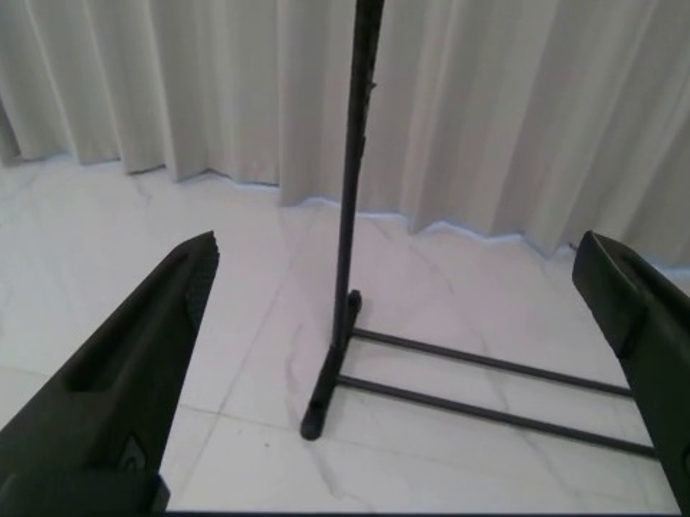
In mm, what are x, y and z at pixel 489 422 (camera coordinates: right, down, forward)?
(292, 333, 927)

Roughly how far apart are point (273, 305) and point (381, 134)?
578 millimetres

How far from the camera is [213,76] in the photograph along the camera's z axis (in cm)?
135.2

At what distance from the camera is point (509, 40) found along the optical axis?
1.143m

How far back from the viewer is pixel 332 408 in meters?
0.926

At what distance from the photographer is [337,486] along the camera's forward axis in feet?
2.638

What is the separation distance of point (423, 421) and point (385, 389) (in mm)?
96

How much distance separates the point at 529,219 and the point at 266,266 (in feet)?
2.635

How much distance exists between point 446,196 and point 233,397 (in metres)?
0.852

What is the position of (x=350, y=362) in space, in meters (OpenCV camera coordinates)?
(0.013, 0.230, 1.024)

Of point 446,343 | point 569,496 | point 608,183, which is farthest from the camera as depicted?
point 608,183

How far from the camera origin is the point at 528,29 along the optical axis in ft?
3.657

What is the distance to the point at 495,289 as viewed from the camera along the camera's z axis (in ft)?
4.136

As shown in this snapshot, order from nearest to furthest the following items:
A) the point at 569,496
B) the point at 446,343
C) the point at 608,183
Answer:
1. the point at 569,496
2. the point at 446,343
3. the point at 608,183

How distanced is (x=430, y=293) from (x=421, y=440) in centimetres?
43.0

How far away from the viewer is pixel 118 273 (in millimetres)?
1183

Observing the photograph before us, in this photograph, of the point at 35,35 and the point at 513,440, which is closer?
the point at 513,440

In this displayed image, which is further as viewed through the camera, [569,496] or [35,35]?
[35,35]

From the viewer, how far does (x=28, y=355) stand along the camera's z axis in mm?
972

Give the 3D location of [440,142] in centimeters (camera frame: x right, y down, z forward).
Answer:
(26.9, -32.3, 129.7)

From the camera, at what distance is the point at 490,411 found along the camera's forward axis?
0.934 metres

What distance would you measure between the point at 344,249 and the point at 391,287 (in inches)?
17.35
